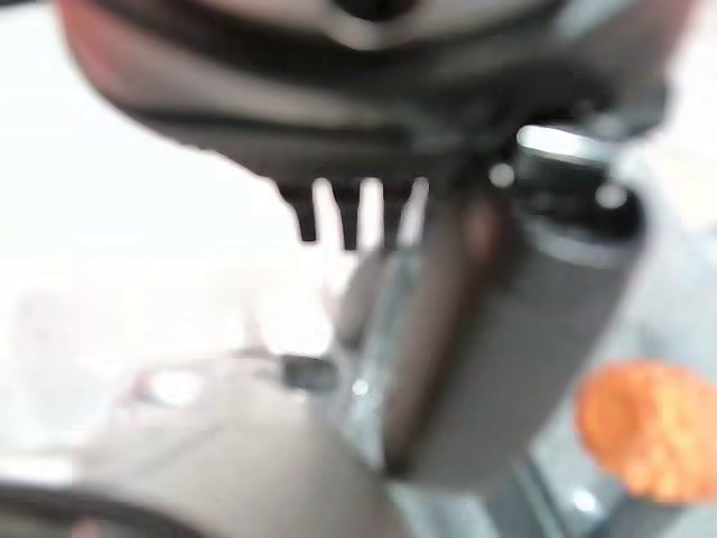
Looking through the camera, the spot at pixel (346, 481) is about 0.087 m away.
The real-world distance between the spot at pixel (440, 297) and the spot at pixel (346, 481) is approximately 0.058 m.
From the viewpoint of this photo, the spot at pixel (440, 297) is 0.061 m away.
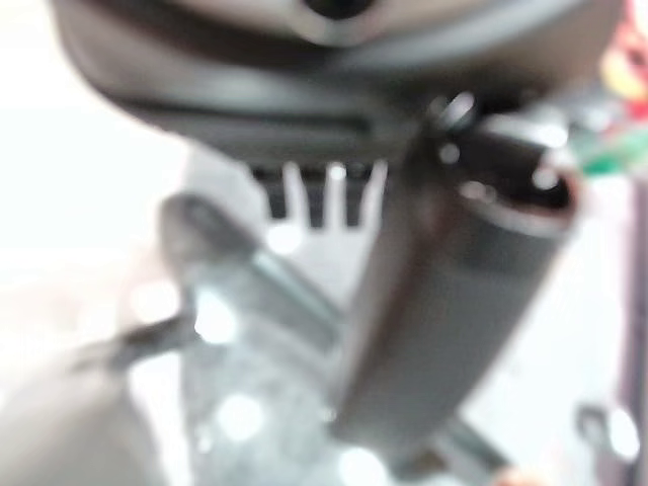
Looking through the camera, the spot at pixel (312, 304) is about 0.310 m away.
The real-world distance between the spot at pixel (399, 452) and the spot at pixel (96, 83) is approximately 0.140 m.
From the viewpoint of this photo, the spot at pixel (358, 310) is 0.083 m away.
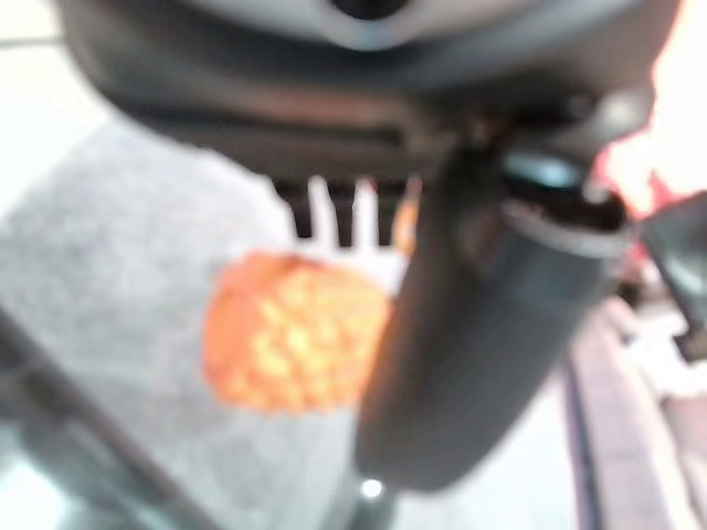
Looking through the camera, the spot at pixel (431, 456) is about 0.073 m away.
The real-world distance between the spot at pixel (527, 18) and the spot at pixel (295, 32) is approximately 0.031 m.
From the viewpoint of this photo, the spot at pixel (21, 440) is 0.145 m away.
